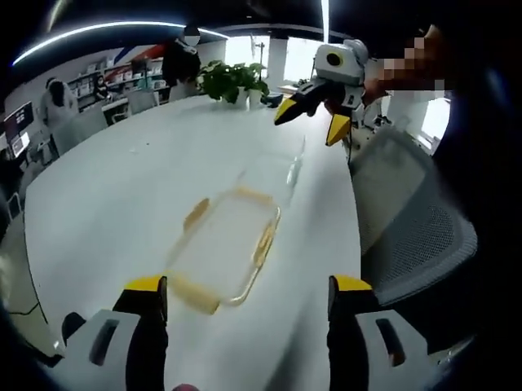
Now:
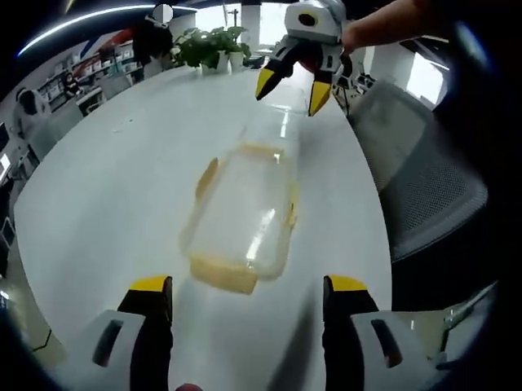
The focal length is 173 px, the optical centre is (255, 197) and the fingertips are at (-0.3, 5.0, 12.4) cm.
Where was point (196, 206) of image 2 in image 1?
[183, 234]
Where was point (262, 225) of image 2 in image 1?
[236, 260]
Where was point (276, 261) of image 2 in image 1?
[240, 291]
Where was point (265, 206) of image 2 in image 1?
[242, 245]
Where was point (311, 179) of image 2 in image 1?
[295, 226]
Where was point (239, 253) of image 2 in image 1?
[211, 279]
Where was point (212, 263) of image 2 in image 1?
[188, 284]
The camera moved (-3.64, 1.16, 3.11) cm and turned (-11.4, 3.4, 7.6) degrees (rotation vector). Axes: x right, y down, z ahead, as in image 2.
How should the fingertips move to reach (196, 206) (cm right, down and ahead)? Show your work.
Match in image 1: (183, 234)
Lens distortion: too large to triangulate
Depth by eye ≈ 19.8 cm
Right of the camera ≈ -7.1 cm
Down from the camera ≈ 1.1 cm
Offset = (right, down, depth) - fingertips = (-7.1, 1.1, 19.8) - (-0.3, 5.0, 12.4) = (-6.8, -3.9, 7.4) cm
Is that point where the fingertips would close? no
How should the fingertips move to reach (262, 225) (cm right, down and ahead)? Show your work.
Match in image 1: (236, 260)
Lens distortion: small
Without the rotation = (236, 260) rotated by (11.4, -3.4, -7.6) degrees = (233, 226)
Shift in x = 233 - 262 = -29 px
Pixels from centre = 233 - 255 = -22 px
Depth = (focal length × move right - pixels from centre × move ahead) / shift = (173 × (-3.64) - (-22) × 3.11) / (-29) = (-629.72 - (-68.42)) / (-29) = -561.3 / (-29) = 19.4 cm
Right of the camera = (x - centre x) × depth / focal length = (262 - 255) × 19.4 / 173 = 0.8 cm
Down from the camera = (y - centre y) × depth / focal length = (225 - 197) × 19.4 / 173 = 3.1 cm
Offset = (right, down, depth) - fingertips = (0.8, 3.1, 19.4) - (-0.3, 5.0, 12.4) = (1.1, -1.9, 7.0) cm
Is that point where the fingertips would close? no
